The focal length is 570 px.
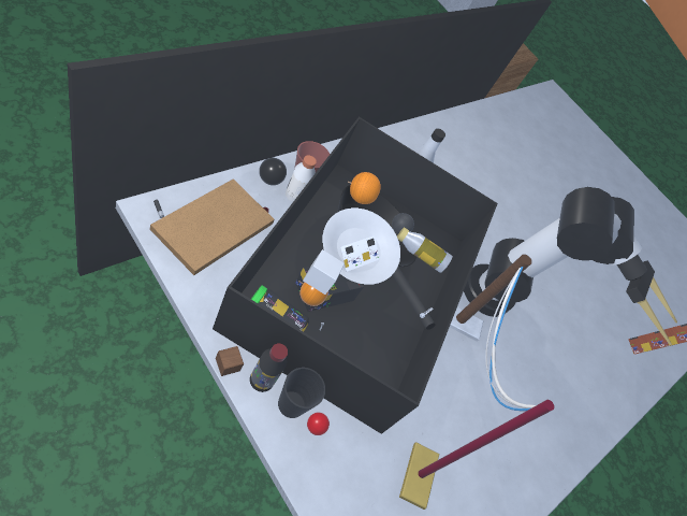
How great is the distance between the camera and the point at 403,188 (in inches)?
58.10

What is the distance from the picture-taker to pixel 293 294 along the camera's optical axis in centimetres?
124.6

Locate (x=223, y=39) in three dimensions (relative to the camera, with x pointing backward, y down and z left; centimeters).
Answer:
(-259.2, -99.7, 54.6)

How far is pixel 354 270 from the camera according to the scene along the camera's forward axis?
1.201 meters

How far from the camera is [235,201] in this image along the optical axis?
1308mm

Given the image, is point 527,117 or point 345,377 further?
point 527,117

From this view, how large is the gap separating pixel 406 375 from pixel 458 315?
0.729ft

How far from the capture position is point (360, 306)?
128.8cm

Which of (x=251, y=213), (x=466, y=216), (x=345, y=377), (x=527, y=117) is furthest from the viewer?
(x=527, y=117)

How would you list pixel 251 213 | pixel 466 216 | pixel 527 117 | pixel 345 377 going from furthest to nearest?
1. pixel 527 117
2. pixel 466 216
3. pixel 251 213
4. pixel 345 377

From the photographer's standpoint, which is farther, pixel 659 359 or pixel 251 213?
pixel 659 359

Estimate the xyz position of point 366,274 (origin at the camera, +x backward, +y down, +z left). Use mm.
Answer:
(-1203, 35, -49)

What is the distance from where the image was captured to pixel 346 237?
4.033 feet

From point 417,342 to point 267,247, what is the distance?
1.325 feet

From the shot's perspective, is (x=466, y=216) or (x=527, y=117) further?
(x=527, y=117)

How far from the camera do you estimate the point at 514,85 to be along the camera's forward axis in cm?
268.5

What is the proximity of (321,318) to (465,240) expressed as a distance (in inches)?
18.57

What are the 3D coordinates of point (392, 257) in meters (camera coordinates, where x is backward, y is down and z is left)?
(-1.234, -0.001, -0.106)

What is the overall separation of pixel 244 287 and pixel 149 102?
506 millimetres

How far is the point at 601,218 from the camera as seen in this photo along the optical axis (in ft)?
3.707

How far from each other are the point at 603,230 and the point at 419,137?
2.354 feet

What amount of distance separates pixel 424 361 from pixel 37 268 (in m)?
1.249

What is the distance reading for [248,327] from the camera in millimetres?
1073
